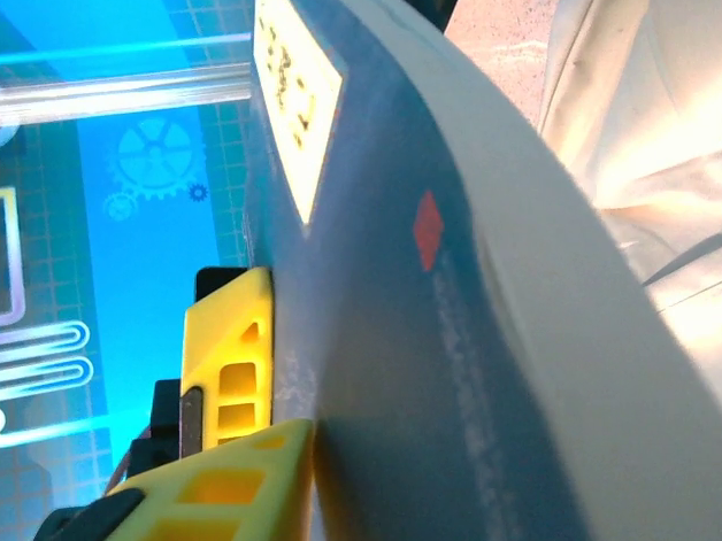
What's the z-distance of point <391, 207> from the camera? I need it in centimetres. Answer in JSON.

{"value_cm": 6.8}

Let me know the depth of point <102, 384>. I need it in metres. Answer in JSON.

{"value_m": 0.666}

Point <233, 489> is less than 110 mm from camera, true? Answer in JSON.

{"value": true}

